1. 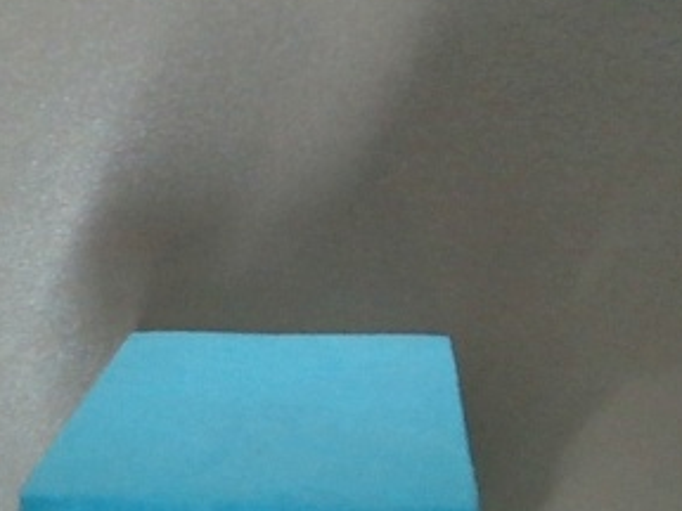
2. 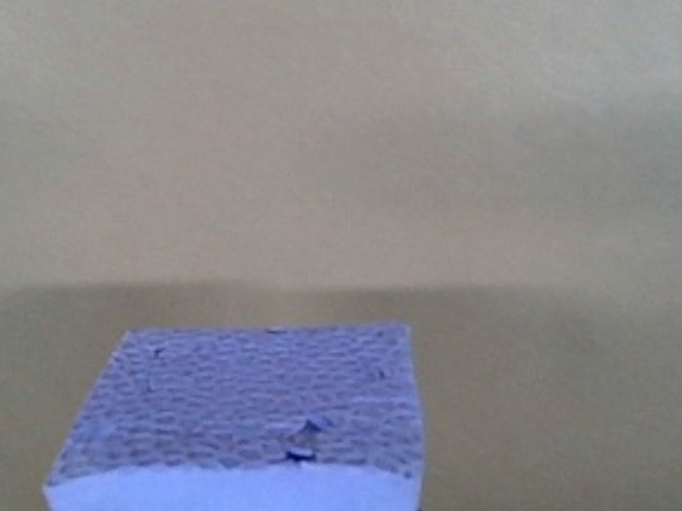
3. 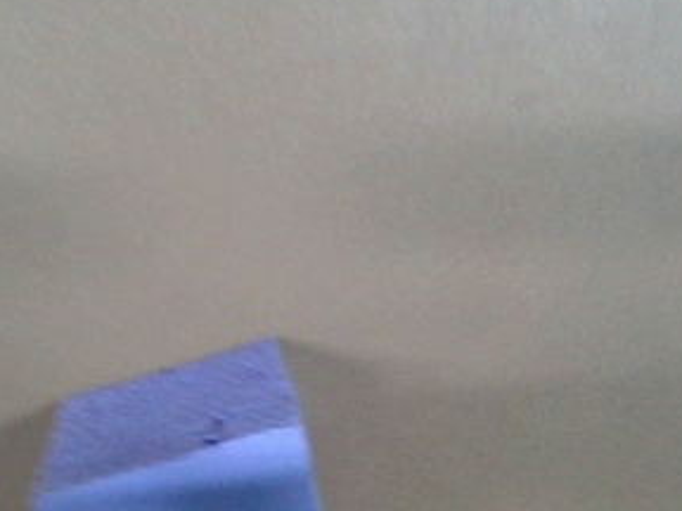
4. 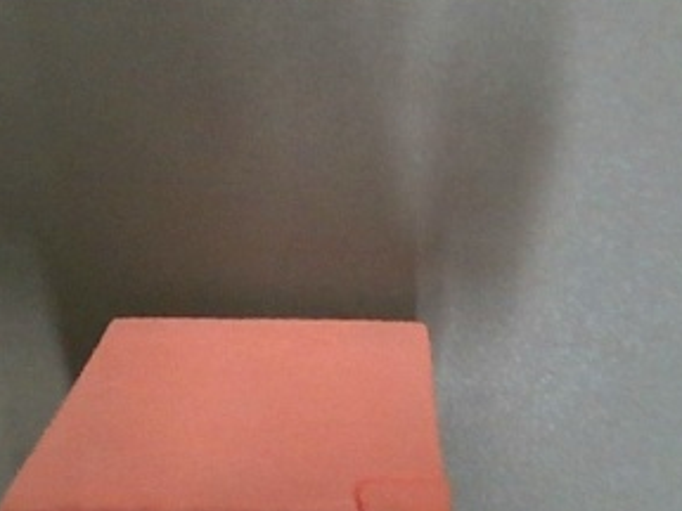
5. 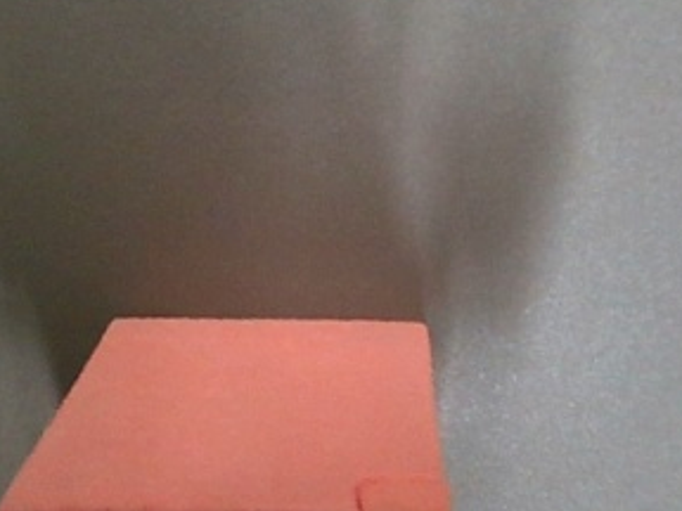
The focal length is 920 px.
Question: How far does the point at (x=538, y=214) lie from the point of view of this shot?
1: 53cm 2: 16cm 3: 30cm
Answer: 2: 16cm

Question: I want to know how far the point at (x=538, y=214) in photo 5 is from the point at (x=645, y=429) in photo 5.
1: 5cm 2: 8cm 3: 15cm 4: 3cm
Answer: 1: 5cm

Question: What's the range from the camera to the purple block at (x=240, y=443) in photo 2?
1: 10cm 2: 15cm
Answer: 2: 15cm

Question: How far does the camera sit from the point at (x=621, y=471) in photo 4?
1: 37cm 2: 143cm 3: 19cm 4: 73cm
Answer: 3: 19cm

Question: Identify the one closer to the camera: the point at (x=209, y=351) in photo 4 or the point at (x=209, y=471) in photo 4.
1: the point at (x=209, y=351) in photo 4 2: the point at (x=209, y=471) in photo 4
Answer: 2: the point at (x=209, y=471) in photo 4

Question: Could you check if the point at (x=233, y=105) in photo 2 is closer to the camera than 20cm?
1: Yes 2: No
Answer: 2: No

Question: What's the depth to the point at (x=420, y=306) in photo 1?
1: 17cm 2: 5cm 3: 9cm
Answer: 1: 17cm

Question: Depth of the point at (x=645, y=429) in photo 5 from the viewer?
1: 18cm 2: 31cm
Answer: 1: 18cm

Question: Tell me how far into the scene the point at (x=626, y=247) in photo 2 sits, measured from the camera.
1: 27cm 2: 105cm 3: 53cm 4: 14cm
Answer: 1: 27cm

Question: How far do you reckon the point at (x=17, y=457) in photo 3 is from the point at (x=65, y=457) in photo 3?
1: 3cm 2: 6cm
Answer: 2: 6cm

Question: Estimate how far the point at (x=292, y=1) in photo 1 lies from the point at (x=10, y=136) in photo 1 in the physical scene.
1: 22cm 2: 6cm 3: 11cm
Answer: 2: 6cm

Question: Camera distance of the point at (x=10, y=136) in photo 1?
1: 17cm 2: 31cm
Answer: 1: 17cm

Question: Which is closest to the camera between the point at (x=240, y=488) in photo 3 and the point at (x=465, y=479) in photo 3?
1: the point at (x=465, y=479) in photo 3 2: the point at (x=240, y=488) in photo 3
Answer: 2: the point at (x=240, y=488) in photo 3

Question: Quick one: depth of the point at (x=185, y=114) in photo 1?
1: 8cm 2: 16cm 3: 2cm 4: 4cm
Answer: 2: 16cm

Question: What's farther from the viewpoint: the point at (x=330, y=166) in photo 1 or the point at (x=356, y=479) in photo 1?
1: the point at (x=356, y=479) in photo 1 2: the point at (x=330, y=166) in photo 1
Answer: 2: the point at (x=330, y=166) in photo 1

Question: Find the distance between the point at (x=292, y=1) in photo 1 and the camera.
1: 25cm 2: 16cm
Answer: 2: 16cm

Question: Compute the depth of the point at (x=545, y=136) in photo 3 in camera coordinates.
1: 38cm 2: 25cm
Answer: 2: 25cm

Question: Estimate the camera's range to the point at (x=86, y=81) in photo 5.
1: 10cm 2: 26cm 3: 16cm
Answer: 3: 16cm

